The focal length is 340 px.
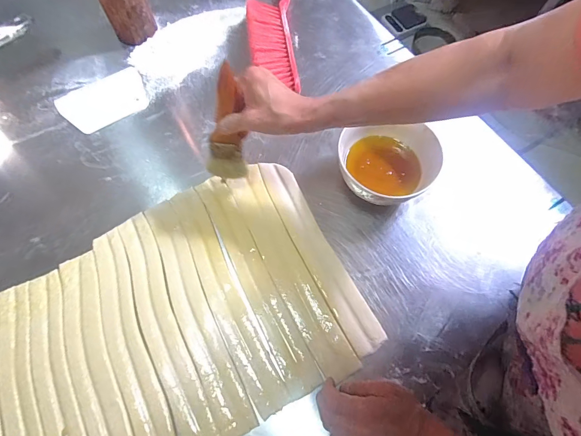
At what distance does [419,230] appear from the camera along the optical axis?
0.532 metres

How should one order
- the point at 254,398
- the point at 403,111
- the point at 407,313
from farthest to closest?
the point at 407,313 → the point at 254,398 → the point at 403,111

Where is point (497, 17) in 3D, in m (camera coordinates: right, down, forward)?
(1.088, -1.052, 1.786)

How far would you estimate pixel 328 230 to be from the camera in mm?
526

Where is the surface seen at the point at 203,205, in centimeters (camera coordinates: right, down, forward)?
(-13.6, -2.0, 53.4)

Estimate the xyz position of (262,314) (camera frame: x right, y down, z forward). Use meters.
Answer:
(-0.038, 0.134, 0.472)

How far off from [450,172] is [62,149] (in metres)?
0.676

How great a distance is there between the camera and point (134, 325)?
464mm

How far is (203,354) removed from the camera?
45.3 cm

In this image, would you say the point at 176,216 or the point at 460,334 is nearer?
the point at 460,334

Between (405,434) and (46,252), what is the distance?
1.802ft

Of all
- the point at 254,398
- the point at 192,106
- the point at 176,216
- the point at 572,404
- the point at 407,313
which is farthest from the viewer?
the point at 192,106

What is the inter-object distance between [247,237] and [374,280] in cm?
19.9

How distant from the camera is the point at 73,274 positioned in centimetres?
49.0

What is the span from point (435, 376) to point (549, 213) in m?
0.339

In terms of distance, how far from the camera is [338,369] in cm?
43.9

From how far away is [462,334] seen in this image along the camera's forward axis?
1.523ft

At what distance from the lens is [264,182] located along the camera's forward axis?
0.555 m

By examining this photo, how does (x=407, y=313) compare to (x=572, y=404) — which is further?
(x=407, y=313)

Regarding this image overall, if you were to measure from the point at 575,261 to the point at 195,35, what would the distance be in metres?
0.730

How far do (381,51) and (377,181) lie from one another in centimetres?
31.3

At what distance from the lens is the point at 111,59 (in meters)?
0.671

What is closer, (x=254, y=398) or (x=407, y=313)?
(x=254, y=398)
